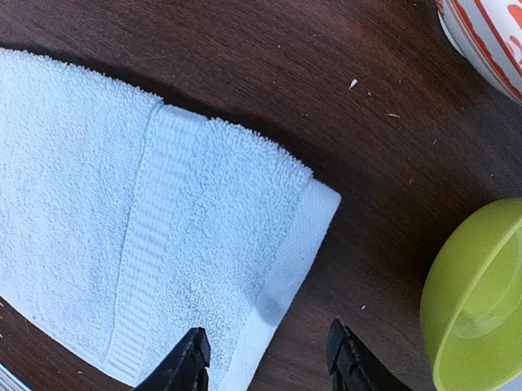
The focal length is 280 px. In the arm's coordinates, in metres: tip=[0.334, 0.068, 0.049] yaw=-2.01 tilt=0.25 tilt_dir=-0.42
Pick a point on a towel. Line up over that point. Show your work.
Towel: at (157, 220)
Spot straight below the gripper: (269, 299)
Error right in the image: about -0.050 m
Error up in the image: about 0.039 m
Image right, in the arm's axes = (cos(yaw), sin(yaw)) = (cos(-2.01), sin(-2.01)) = (-0.425, -0.905)
Image up, in the arm's axes = (-sin(yaw), cos(yaw)) = (0.905, -0.425)
Move = error right * image right + error up * image up = -0.050 * (-0.425, -0.905) + 0.039 * (0.905, -0.425) = (0.057, 0.029) m
New position = tip + move = (0.334, 0.068) + (0.057, 0.029) = (0.391, 0.097) m
Distance to move = sqrt(0.057^2 + 0.029^2) = 0.064 m
Lined up already (within 0.02 m)? 0.064 >= 0.02, so no
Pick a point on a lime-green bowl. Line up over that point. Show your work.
Lime-green bowl: at (450, 315)
Spot straight below the gripper: (269, 299)
Error right in the image: about 0.066 m
Error up in the image: about 0.011 m, after correcting for the viewing angle (in raw pixels, the point is below the landing spot)
Image right, in the arm's axes = (cos(yaw), sin(yaw)) = (cos(-2.01), sin(-2.01)) = (-0.425, -0.905)
Image up, in the arm's axes = (-sin(yaw), cos(yaw)) = (0.905, -0.425)
Move = error right * image right + error up * image up = 0.066 * (-0.425, -0.905) + 0.011 * (0.905, -0.425) = (-0.018, -0.064) m
New position = tip + move = (0.334, 0.068) + (-0.018, -0.064) = (0.316, 0.004) m
Distance to move = sqrt((-0.018)^2 + (-0.064)^2) = 0.066 m
Lined up already (within 0.02 m)? 0.066 >= 0.02, so no
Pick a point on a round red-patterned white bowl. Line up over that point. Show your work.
Round red-patterned white bowl: at (468, 24)
Spot straight below the gripper: (269, 299)
Error right in the image: about 0.066 m
Error up in the image: about 0.112 m
Image right, in the arm's axes = (cos(yaw), sin(yaw)) = (cos(-2.01), sin(-2.01)) = (-0.425, -0.905)
Image up, in the arm's axes = (-sin(yaw), cos(yaw)) = (0.905, -0.425)
Move = error right * image right + error up * image up = 0.066 * (-0.425, -0.905) + 0.112 * (0.905, -0.425) = (0.073, -0.107) m
New position = tip + move = (0.334, 0.068) + (0.073, -0.107) = (0.407, -0.039) m
Distance to move = sqrt(0.073^2 + (-0.107)^2) = 0.130 m
Lined up already (within 0.02 m)? 0.130 >= 0.02, so no
